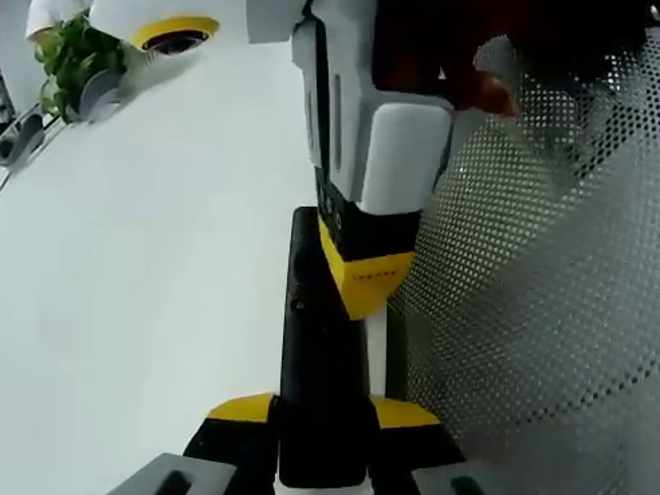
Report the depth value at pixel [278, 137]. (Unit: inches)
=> 10 inches
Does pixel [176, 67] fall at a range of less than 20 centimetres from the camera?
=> No
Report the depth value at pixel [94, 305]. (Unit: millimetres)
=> 141 millimetres
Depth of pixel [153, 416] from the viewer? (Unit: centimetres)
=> 11 centimetres
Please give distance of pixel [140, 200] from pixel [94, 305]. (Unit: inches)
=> 4 inches
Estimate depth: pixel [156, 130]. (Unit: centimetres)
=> 27 centimetres
